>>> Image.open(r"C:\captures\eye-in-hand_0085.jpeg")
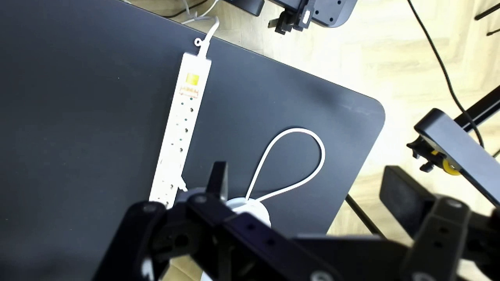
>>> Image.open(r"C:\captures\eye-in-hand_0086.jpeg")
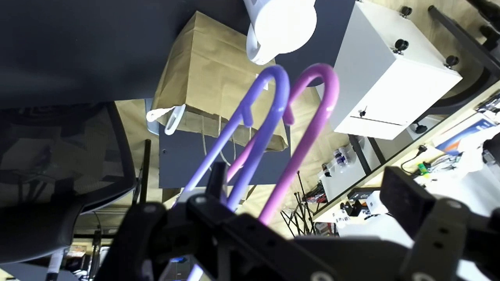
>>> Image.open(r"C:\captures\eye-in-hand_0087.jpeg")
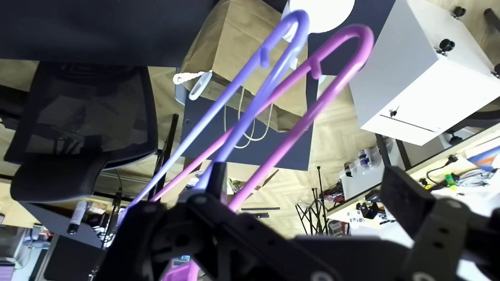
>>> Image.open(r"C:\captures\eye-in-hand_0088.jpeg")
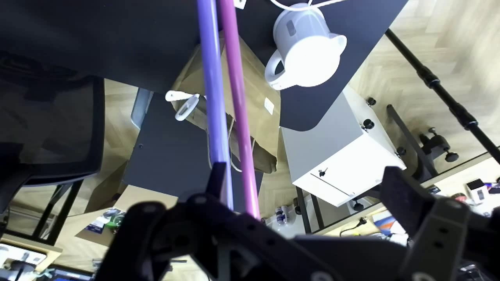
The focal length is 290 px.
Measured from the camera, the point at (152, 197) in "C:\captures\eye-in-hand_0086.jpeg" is 2797 mm away.
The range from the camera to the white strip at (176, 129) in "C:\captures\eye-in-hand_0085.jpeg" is 550 mm.
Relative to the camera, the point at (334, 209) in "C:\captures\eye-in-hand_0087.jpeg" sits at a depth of 2045 mm.
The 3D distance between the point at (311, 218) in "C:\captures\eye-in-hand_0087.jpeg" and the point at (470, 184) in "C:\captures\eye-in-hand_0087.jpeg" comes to 2171 mm.
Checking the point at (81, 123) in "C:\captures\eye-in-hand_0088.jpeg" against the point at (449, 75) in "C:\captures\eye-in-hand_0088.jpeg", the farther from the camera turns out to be the point at (449, 75) in "C:\captures\eye-in-hand_0088.jpeg".
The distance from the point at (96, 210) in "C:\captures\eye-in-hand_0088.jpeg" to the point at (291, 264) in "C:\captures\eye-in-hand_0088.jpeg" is 2342 mm.
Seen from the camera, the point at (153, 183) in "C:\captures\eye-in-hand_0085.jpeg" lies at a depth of 583 mm.
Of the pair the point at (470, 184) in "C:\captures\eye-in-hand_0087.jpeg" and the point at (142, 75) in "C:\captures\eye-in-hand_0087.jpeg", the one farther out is the point at (470, 184) in "C:\captures\eye-in-hand_0087.jpeg".
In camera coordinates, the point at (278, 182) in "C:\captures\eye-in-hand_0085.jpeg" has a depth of 655 mm.
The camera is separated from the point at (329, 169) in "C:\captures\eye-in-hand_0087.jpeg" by 2881 mm.
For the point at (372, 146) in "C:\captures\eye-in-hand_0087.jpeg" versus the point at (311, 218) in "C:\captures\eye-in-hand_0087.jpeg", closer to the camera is the point at (372, 146) in "C:\captures\eye-in-hand_0087.jpeg".
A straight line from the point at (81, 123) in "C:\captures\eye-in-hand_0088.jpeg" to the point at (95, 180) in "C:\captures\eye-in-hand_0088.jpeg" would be 1667 mm long.
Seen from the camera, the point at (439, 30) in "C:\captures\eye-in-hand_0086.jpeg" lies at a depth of 1747 mm.
